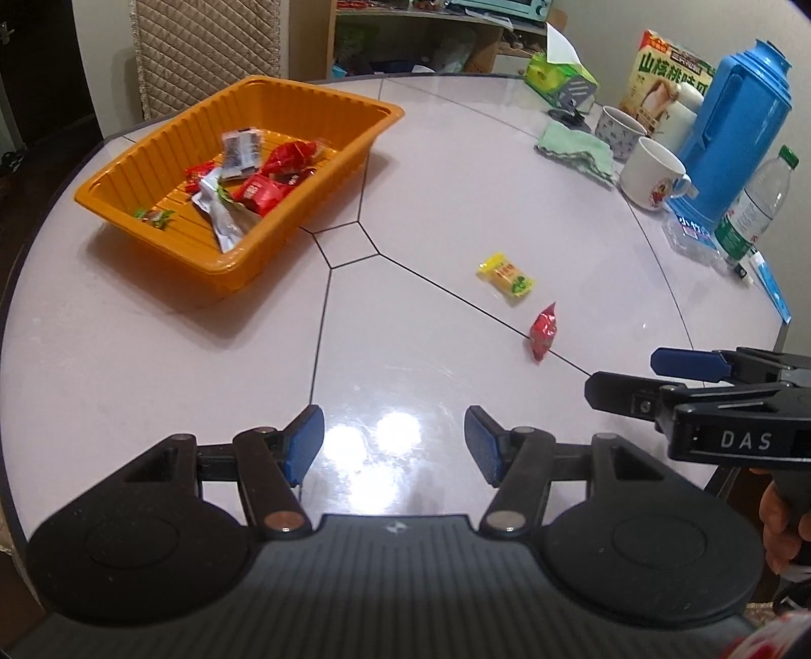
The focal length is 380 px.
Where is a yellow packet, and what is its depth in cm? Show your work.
Pixel: (506, 278)
Endpoints: (485, 260), (525, 295)
Apparent size = √((525 - 485)² + (295 - 260)²) = 53 px
Physical size ≈ 4.6 cm
Distance from the camera = focal length · physical size / apparent size = 380 · 4.6 / 53 = 33.0 cm
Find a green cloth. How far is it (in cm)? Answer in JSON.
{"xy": [576, 150], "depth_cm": 45.5}
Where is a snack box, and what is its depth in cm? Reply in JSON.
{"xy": [669, 71], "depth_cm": 44.7}
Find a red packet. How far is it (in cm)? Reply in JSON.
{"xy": [544, 332], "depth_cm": 27.2}
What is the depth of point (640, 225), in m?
0.422
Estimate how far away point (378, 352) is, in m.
0.270
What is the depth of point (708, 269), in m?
0.404
